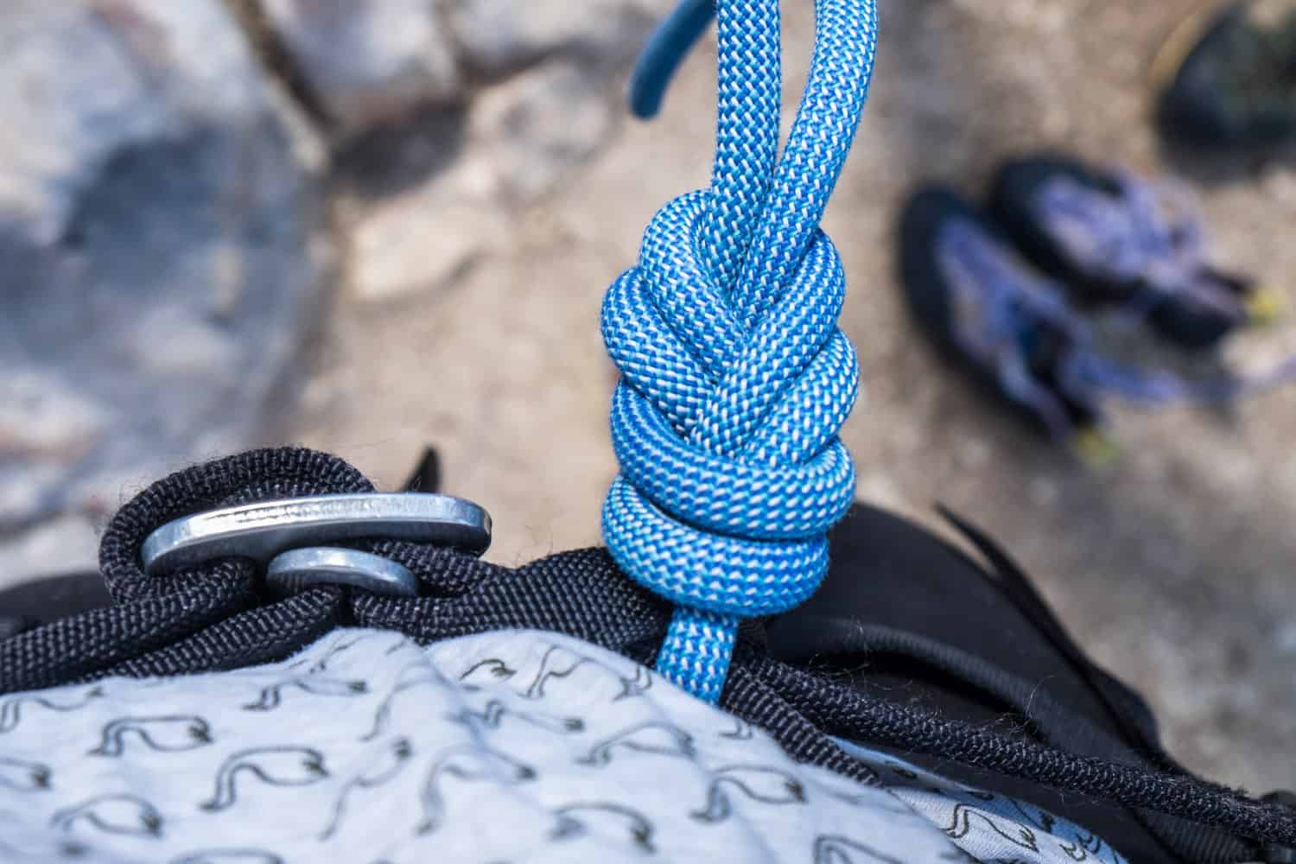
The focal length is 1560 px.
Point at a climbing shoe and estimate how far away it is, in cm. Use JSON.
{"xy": [1125, 246], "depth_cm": 123.0}
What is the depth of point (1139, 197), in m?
1.24
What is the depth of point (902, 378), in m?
1.20
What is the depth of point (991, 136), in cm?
126.1
